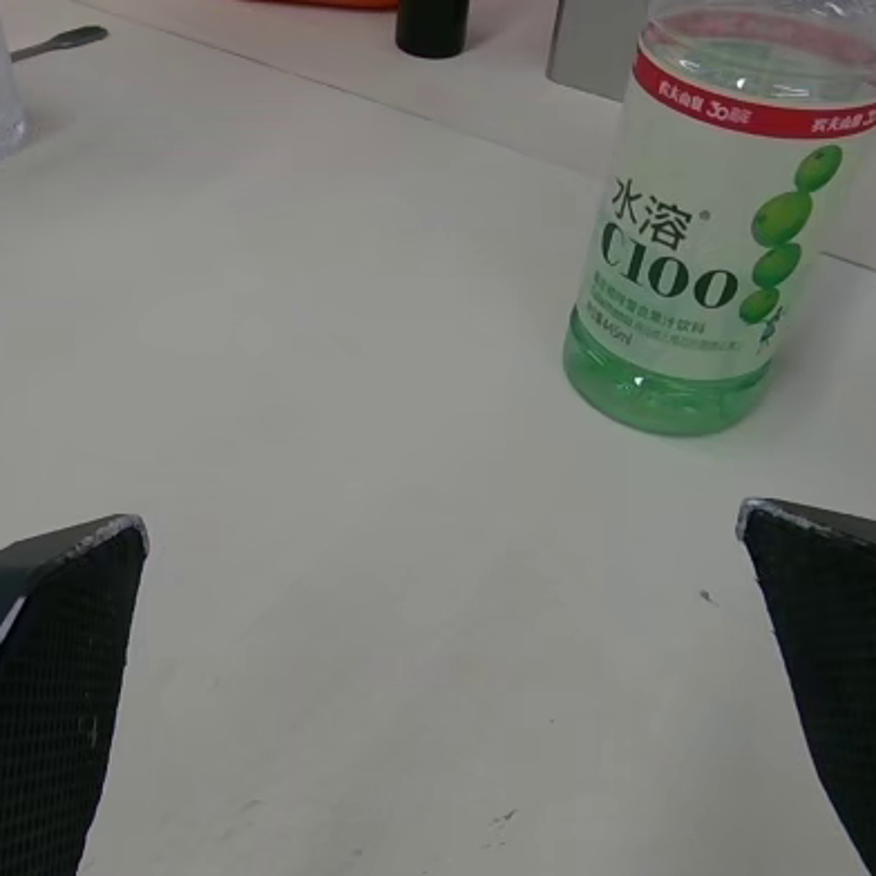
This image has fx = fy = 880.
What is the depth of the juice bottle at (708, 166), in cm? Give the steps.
True size ~ 5.8 cm
Edge pixels: (616, 144), (842, 199)
Size in the image = sqrt((842 - 616)**2 + (199 - 144)**2) = 233 px
Distance = focal length * true size / size in the image = 880 * 5.8 / 233 = 21.9 cm
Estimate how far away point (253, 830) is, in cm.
17.9
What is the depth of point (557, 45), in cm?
42.6
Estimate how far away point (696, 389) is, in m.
0.256
